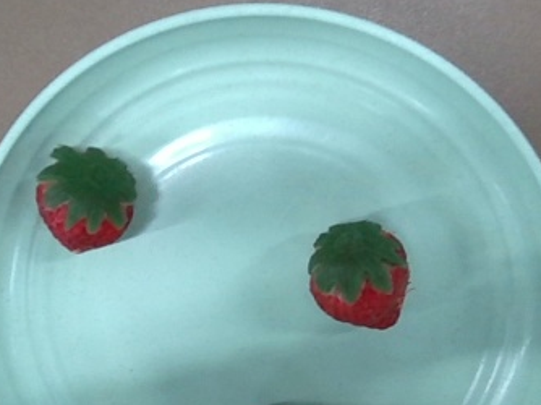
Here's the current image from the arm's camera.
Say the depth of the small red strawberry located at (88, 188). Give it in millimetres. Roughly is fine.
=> 189
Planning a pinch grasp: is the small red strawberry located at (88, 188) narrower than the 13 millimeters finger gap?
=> No
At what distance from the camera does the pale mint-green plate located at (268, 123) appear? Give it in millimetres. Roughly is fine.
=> 204
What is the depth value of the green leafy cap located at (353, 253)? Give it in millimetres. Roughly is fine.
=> 194
